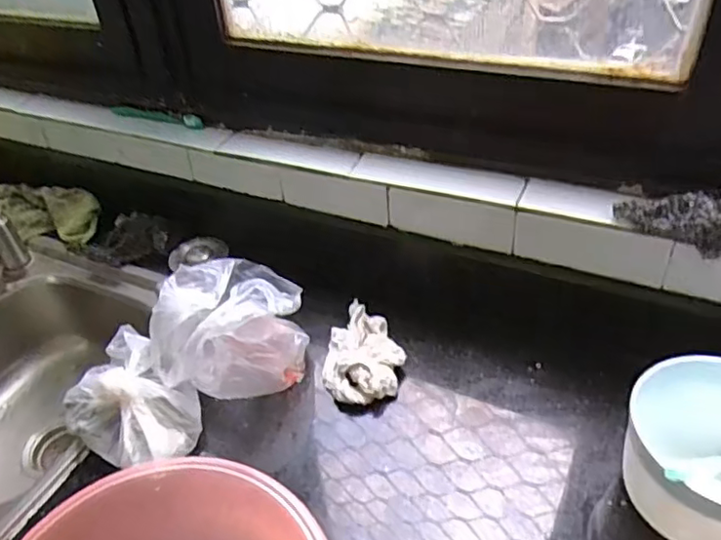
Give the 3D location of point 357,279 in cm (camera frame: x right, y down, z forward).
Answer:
(-0.4, 1.2, 81.0)

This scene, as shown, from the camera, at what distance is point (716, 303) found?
2.054 feet

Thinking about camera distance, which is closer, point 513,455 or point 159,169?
point 513,455

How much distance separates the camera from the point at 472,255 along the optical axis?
2.393 ft

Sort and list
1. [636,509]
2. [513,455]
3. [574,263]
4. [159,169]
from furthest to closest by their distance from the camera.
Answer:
[159,169], [574,263], [513,455], [636,509]

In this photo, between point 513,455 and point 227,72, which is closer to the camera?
point 513,455

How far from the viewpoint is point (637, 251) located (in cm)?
65.2

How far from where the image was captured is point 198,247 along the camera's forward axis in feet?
2.91

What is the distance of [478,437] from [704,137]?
1.232 feet

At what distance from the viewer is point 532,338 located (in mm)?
709

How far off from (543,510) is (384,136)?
1.492 feet

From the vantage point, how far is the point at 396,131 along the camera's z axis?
0.76 metres

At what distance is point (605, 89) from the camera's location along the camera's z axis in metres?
0.66

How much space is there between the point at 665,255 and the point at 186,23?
0.65m

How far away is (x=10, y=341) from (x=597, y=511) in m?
0.84

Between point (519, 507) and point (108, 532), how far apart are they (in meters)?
0.37

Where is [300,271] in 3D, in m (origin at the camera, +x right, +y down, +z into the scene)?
(-0.084, 0.002, 0.867)

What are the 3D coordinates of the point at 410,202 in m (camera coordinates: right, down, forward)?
(0.059, -0.081, 0.743)

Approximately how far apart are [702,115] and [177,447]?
622mm

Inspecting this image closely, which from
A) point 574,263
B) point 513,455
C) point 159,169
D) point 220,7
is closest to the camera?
point 513,455

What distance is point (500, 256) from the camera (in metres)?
0.72

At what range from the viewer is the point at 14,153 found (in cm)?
109.4

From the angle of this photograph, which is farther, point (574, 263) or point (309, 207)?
point (309, 207)
